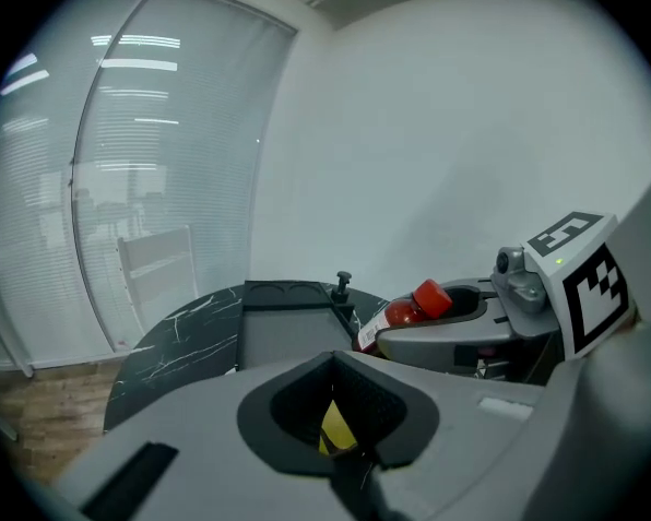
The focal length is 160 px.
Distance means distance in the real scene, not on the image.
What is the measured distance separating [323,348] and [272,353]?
0.279 feet

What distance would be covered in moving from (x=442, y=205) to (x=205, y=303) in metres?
0.832

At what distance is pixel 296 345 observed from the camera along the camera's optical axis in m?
0.256

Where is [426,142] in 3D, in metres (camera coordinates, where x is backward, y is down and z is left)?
(-0.514, -0.479, -0.396)

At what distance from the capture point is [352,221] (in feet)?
2.632

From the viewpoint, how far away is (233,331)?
1.075 feet

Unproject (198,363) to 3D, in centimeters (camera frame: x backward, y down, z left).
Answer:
(-22.9, 18.4, 23.5)

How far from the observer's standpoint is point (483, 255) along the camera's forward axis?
1.392 feet

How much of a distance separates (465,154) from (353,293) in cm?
67.8

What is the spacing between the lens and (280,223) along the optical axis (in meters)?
1.183

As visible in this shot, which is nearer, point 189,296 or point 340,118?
point 189,296

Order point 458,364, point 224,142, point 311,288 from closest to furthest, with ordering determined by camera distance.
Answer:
1. point 458,364
2. point 311,288
3. point 224,142

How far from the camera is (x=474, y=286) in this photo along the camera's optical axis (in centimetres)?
12.1

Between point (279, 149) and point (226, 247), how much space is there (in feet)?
2.426

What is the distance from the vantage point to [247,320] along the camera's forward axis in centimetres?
28.7

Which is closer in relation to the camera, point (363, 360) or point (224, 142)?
point (363, 360)

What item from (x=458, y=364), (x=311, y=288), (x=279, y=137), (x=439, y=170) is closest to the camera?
(x=458, y=364)

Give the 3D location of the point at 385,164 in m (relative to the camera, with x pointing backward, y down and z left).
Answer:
(-0.652, -0.432, -0.260)

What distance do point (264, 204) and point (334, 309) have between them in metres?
0.966

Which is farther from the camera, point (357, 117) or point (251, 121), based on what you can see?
point (251, 121)

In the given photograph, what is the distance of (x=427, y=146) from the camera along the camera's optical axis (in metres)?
0.514

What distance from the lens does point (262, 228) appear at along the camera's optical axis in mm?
1116

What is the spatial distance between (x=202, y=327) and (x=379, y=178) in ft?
2.697
